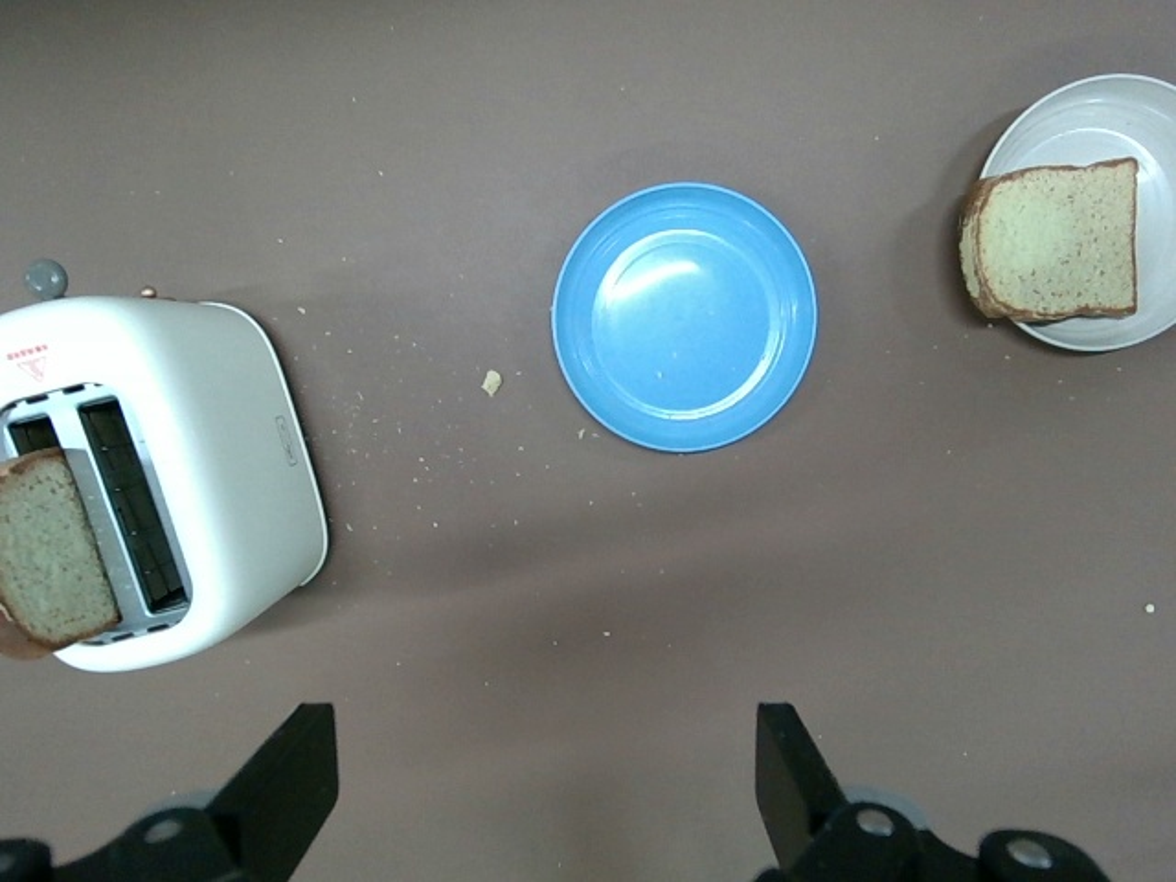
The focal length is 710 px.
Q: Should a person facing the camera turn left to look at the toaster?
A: no
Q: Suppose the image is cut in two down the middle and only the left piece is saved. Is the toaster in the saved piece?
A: yes
